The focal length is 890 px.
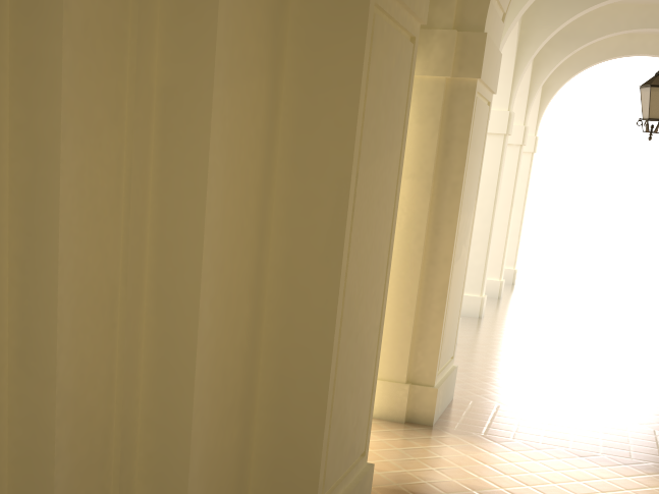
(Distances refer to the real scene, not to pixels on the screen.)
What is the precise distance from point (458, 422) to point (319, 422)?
16.2 ft

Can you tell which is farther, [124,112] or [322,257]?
[322,257]

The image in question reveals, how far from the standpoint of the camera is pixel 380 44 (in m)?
5.52

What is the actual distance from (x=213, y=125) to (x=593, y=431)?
23.8 feet

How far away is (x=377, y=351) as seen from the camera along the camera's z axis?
6.60 metres

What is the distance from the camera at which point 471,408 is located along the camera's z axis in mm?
10680

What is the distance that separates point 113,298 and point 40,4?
1.32m

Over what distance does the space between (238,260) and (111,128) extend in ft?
3.59

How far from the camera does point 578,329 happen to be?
18.2 m

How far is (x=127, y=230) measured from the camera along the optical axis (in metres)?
4.33

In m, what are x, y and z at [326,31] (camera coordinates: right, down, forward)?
(-0.03, -1.16, 5.26)

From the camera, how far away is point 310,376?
5381mm

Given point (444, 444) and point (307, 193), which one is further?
point (444, 444)

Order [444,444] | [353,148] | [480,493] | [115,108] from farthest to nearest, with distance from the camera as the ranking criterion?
[444,444] > [480,493] > [353,148] > [115,108]

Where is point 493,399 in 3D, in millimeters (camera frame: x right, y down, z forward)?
(2069, 1912, 11287)

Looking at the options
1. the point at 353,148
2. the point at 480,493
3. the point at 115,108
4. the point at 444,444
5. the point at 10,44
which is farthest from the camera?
the point at 444,444

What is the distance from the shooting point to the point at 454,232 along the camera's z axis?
9624mm

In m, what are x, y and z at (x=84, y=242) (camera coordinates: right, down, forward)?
(-1.10, -0.02, 4.00)

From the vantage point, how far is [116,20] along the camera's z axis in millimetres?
4149

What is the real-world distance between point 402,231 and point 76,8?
616 centimetres

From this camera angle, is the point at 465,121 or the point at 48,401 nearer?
the point at 48,401

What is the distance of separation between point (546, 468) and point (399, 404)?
1794 millimetres

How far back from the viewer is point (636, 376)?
1380 centimetres
